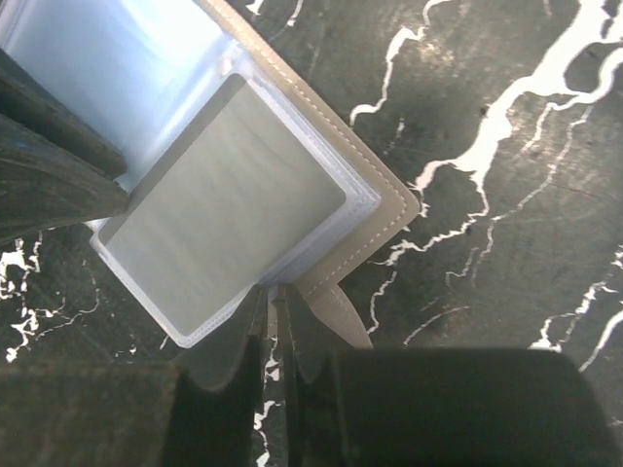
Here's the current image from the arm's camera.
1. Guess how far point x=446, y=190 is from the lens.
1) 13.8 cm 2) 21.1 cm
1) 13.8 cm
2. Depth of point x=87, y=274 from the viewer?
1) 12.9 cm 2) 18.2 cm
2) 18.2 cm
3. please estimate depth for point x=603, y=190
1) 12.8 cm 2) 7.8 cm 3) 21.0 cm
1) 12.8 cm
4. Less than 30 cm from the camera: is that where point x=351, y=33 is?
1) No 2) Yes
2) Yes
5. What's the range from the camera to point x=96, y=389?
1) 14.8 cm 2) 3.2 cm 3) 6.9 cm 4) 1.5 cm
2) 3.2 cm
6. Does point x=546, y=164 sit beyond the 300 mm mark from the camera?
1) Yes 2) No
2) No
